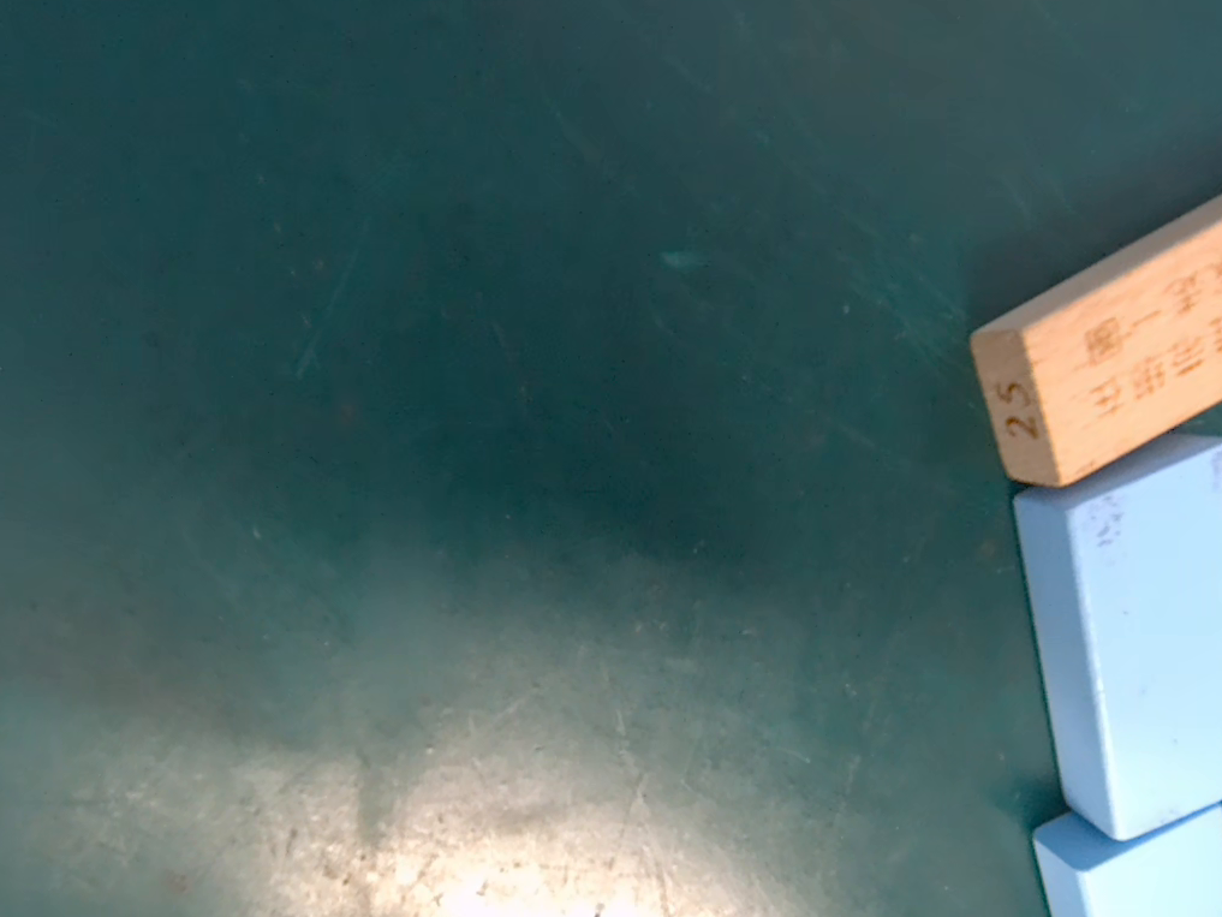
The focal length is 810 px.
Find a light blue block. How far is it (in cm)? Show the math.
Pixel: (1133, 541)
Edge pixels: (1120, 460), (1180, 817)
Span in the image = √((1180 - 1120)² + (817 - 460)²) = 362 px
Actual span ≈ 6.2 cm
Distance from the camera = focal length · actual span / span in the image = 810 · 6.2 / 362 = 13.9 cm
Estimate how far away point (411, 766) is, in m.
0.135
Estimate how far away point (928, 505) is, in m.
0.136
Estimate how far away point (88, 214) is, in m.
0.110
